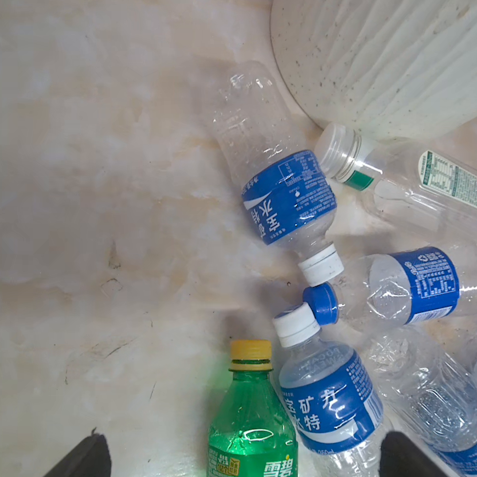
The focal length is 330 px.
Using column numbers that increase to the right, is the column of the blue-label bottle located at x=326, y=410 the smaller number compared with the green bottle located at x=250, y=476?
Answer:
No
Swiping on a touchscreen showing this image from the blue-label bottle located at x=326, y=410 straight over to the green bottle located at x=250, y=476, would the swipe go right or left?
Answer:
Left
